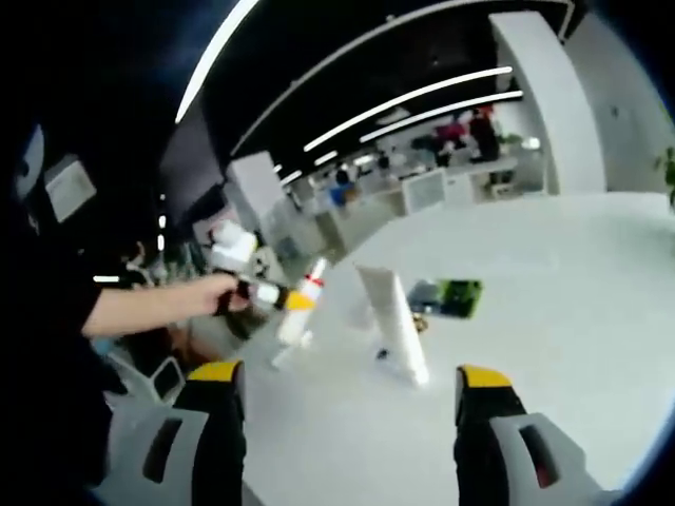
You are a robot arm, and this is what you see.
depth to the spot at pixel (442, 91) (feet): 10.4
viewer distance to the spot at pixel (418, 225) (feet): 3.1
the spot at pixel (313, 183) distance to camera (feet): 16.1
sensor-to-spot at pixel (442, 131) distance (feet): 11.8
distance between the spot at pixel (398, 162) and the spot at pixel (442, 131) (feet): 3.9
